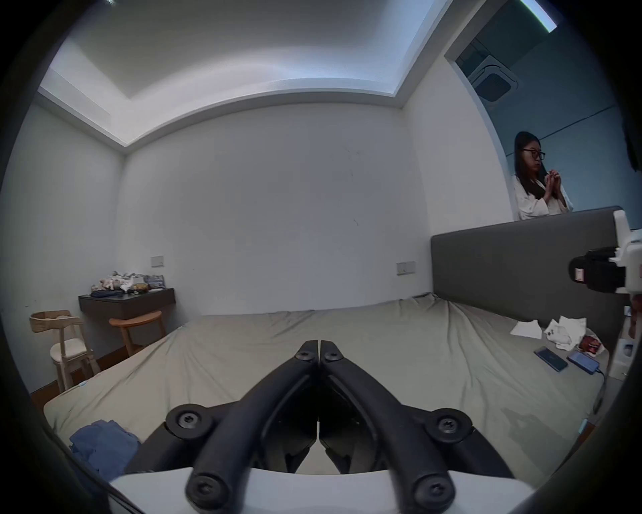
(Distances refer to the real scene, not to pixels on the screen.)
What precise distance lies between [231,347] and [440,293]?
4.921 feet

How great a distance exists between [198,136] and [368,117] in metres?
1.650

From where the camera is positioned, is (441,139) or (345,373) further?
(441,139)

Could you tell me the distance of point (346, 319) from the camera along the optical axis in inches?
45.50

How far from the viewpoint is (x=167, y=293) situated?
124.7 cm

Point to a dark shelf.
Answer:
[126,301]

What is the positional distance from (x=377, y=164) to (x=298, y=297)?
4.177ft

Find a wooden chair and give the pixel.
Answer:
(66, 344)

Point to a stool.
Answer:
(138,320)

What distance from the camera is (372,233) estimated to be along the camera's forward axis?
1448 millimetres

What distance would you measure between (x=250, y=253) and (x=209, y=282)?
0.435 metres

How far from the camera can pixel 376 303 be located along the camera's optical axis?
4.755 ft

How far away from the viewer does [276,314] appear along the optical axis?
1338 millimetres

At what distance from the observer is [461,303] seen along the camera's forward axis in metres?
1.065

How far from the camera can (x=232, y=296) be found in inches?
54.27

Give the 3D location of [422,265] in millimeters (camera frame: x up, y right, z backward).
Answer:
(-66, 855, -1474)

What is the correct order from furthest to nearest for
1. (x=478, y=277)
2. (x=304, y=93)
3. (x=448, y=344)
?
1. (x=304, y=93)
2. (x=478, y=277)
3. (x=448, y=344)

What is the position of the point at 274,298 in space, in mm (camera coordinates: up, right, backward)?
(-307, -359, -1400)

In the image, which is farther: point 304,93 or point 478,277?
point 304,93

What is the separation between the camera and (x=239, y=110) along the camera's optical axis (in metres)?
1.347
